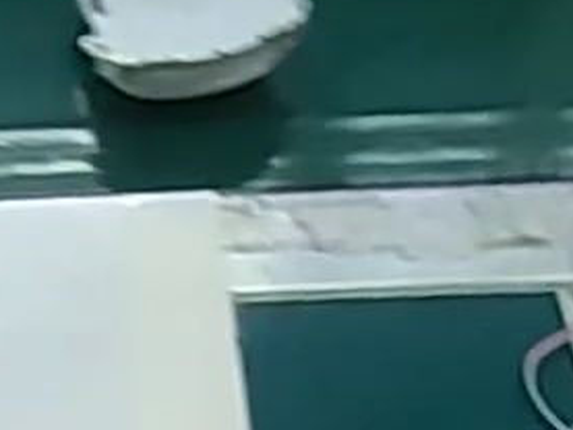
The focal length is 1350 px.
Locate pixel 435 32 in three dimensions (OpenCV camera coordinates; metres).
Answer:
(0.108, -0.136, 1.052)

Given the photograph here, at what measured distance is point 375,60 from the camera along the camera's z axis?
1.080 metres

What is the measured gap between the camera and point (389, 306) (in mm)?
411

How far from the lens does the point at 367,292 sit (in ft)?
1.351

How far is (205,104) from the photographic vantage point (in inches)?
17.98

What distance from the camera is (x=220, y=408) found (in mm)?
380

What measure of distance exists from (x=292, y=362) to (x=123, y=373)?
49 millimetres

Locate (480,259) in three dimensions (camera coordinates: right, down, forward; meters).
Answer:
(0.058, 0.014, 0.423)

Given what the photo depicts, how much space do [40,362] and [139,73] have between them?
0.331 feet

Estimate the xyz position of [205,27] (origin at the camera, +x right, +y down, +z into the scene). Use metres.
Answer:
(-0.026, -0.059, 0.432)

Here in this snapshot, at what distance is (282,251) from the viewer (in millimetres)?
418

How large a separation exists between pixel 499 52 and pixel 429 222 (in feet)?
2.046

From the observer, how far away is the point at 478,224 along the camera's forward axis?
0.432m

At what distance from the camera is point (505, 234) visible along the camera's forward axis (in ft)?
1.413

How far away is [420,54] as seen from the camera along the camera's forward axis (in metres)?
1.062

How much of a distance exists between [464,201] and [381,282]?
4.5 centimetres
